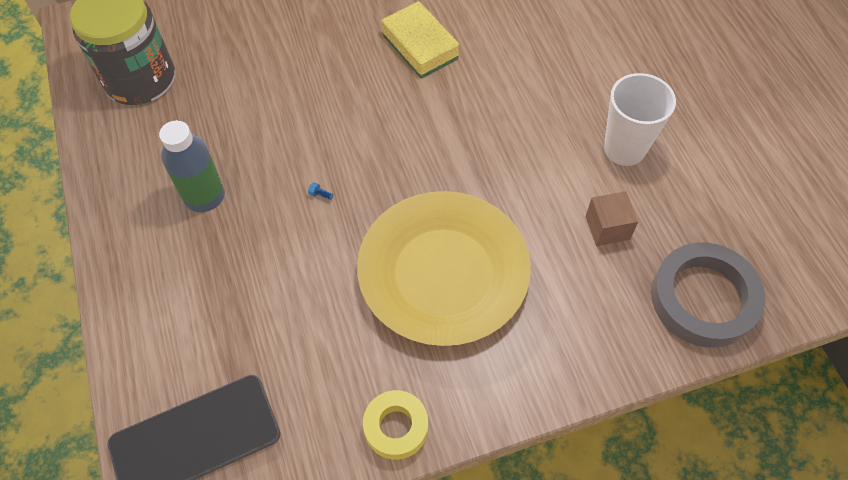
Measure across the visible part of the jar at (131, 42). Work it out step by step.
Real size: about 8.7 cm
Endpoints: (88, 61), (159, 31)
Size in the image = sqrt((159 - 88)^2 + (61 - 31)^2) = 77 px
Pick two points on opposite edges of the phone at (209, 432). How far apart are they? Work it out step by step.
Real size: about 15.4 cm
Endpoints: (115, 473), (270, 406)
Size in the image = sqrt((270 - 115)^2 + (473 - 406)^2) = 169 px
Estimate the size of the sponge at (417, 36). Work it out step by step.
Real size: about 9.5 cm
Endpoints: (396, 12), (444, 66)
Size in the image = sqrt((444 - 396)^2 + (66 - 12)^2) = 72 px
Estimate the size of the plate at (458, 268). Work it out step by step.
Real size: about 18.2 cm
Endpoints: (357, 268), (530, 268)
Size in the image = 530 - 357 = 173 px
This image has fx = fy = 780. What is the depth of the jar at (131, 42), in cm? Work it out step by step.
Distance from the camera = focal length * real size / size in the image = 780 * 8.7 / 77 = 88.1 cm
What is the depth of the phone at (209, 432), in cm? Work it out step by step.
Distance from the camera = focal length * real size / size in the image = 780 * 15.4 / 169 = 71.1 cm
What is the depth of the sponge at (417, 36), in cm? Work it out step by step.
Distance from the camera = focal length * real size / size in the image = 780 * 9.5 / 72 = 102.9 cm
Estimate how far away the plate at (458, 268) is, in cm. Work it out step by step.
Distance from the camera = focal length * real size / size in the image = 780 * 18.2 / 173 = 82.1 cm
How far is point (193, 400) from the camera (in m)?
0.771
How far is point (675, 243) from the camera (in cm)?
86.1
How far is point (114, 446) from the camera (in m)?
0.749
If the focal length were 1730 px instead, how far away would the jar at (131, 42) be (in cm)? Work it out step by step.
Distance from the camera = focal length * real size / size in the image = 1730 * 8.7 / 77 = 195.5 cm
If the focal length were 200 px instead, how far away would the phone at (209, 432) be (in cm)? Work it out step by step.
Distance from the camera = focal length * real size / size in the image = 200 * 15.4 / 169 = 18.2 cm
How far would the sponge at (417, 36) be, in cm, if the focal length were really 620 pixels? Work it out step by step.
Distance from the camera = focal length * real size / size in the image = 620 * 9.5 / 72 = 81.8 cm
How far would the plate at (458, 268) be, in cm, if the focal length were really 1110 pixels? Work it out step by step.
Distance from the camera = focal length * real size / size in the image = 1110 * 18.2 / 173 = 116.8 cm
